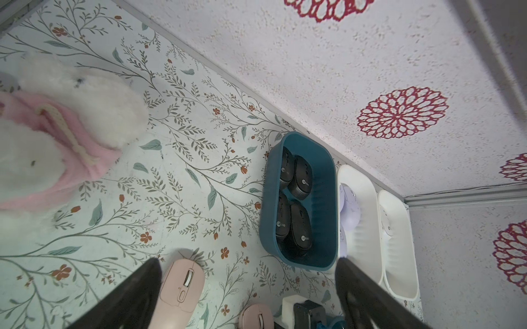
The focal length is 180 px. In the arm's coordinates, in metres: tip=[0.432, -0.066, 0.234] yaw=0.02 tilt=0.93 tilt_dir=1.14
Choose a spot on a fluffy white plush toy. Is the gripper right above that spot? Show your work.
Fluffy white plush toy: pixel (75, 113)
Going straight down, the gripper lands at: (175, 244)
Gap right in the image ≈ -0.124 m
Gap up in the image ≈ 0.119 m
Image right, in the arm's axes = (cos(yaw), sin(yaw)) = (cos(0.02), sin(0.02)) = (1.000, 0.020)
Image up, in the arm's axes = (-sin(yaw), cos(yaw)) = (-0.020, 1.000)
Move = gap right × image right + gap up × image up = -0.124 × (1.000, 0.020) + 0.119 × (-0.020, 1.000) = (-0.126, 0.117) m
Goal = tip + move = (0.432, -0.066) + (-0.126, 0.117) = (0.306, 0.051) m
Distance to move = √((-0.126)² + 0.117²) = 0.172 m
Lined up (within 0.02 m)? 0.172 ≥ 0.02, so no
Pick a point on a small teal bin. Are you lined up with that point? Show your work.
Small teal bin: pixel (319, 203)
Going straight down, the gripper lands at: (175, 244)
Gap right in the image ≈ 0.305 m
Gap up in the image ≈ 0.073 m
Image right, in the arm's axes = (cos(yaw), sin(yaw)) = (cos(0.02), sin(0.02)) = (1.000, 0.020)
Image up, in the arm's axes = (-sin(yaw), cos(yaw)) = (-0.020, 1.000)
Move = gap right × image right + gap up × image up = 0.305 × (1.000, 0.020) + 0.073 × (-0.020, 1.000) = (0.304, 0.079) m
Goal = tip + move = (0.432, -0.066) + (0.304, 0.079) = (0.736, 0.013) m
Distance to move = √(0.304² + 0.079²) = 0.314 m
Lined up (within 0.02 m)? 0.314 ≥ 0.02, so no
